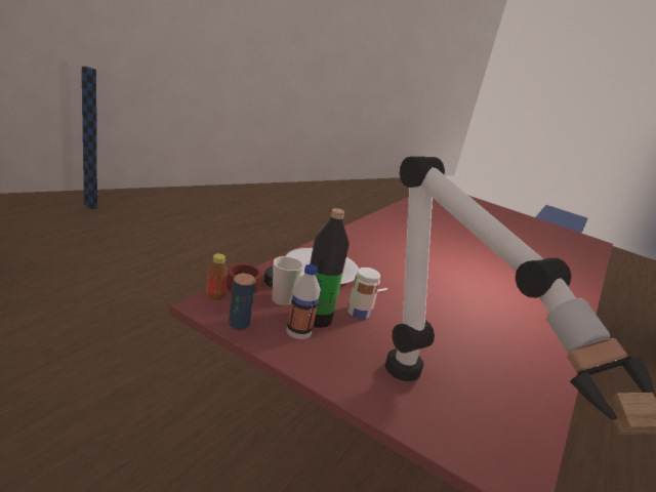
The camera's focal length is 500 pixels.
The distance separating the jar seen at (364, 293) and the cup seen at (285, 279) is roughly 21 centimeters.
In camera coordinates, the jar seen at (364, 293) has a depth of 133 centimeters.
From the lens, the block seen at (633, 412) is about 74 centimeters away.
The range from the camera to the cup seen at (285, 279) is 131 centimeters.
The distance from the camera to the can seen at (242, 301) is 118 centimeters.
